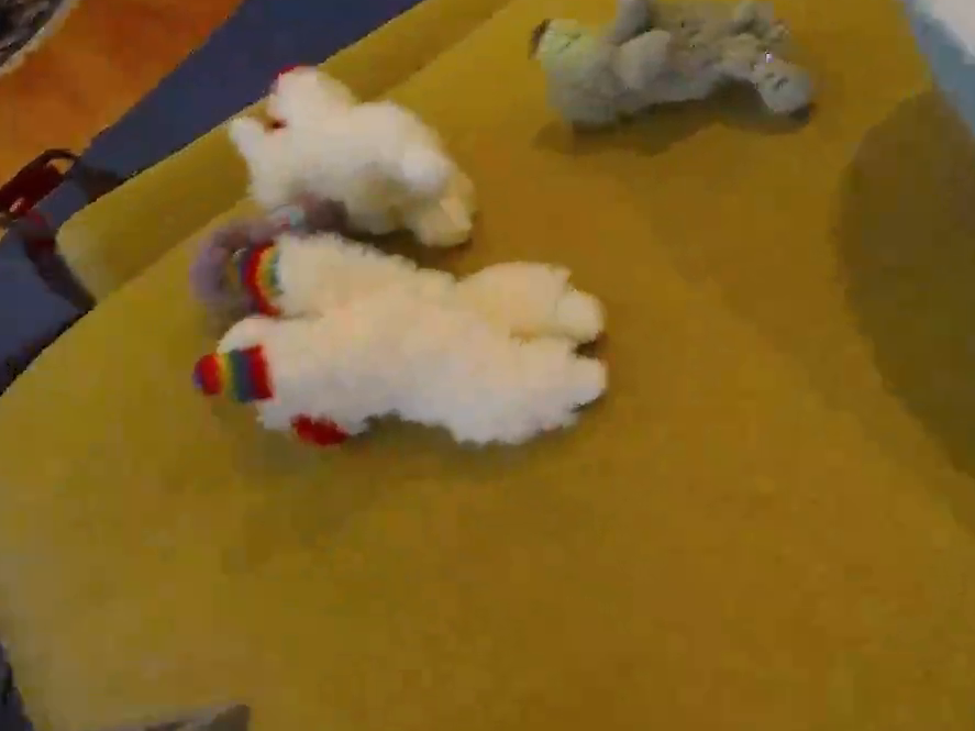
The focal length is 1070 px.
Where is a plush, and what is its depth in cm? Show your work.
Location: (667, 51)
Endpoints: (536, 58), (787, 44)
Size in pixels = sqrt((787 - 536)^2 + (58 - 44)^2) = 251 px
Real size: about 12.7 cm
Distance = focal length * real size / size in pixels = 1070 * 12.7 / 251 = 54.1 cm
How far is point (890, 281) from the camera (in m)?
0.442
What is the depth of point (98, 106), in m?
2.518
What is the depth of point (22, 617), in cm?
51.5
